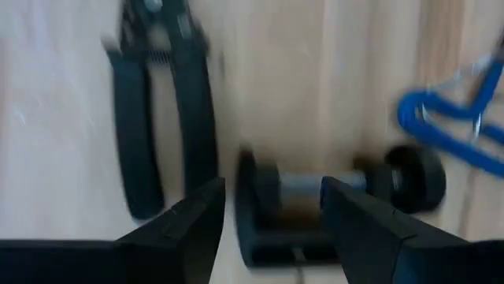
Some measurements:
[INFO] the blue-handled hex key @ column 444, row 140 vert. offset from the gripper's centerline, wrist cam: up 0.5 centimetres
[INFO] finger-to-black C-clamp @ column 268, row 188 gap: 1.5 centimetres
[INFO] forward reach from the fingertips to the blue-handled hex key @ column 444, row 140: 5.1 centimetres
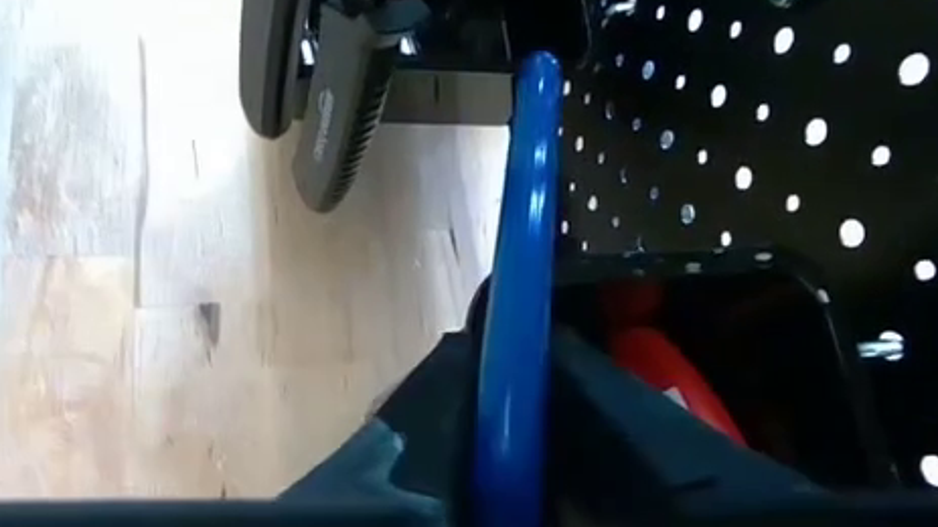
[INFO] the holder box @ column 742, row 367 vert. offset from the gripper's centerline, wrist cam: down 2.1 centimetres
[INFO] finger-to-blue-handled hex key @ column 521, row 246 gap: 2.3 centimetres
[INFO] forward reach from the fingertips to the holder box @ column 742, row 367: 3.3 centimetres
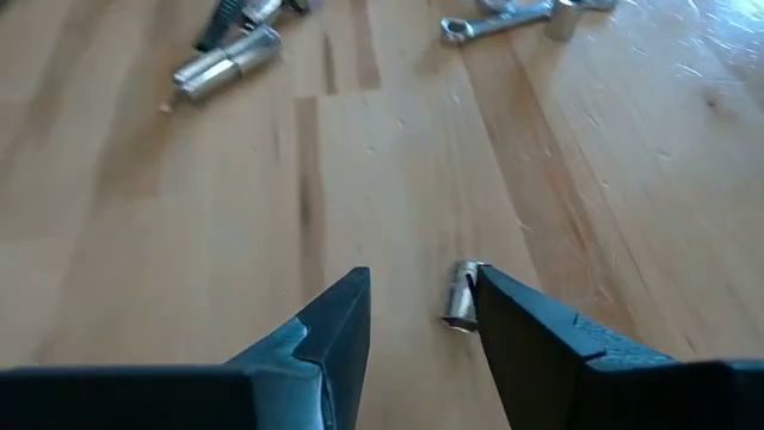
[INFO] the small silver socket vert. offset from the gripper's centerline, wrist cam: down 2.0 centimetres
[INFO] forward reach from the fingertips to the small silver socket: 2.4 centimetres
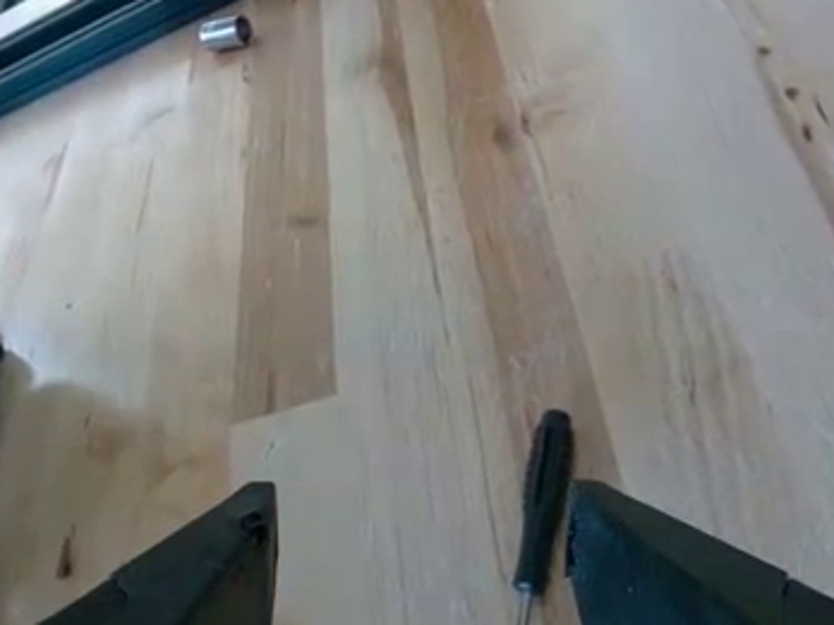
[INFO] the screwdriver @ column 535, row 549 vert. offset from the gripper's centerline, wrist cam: down 6.2 centimetres
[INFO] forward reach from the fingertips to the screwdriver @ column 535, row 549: 9.0 centimetres
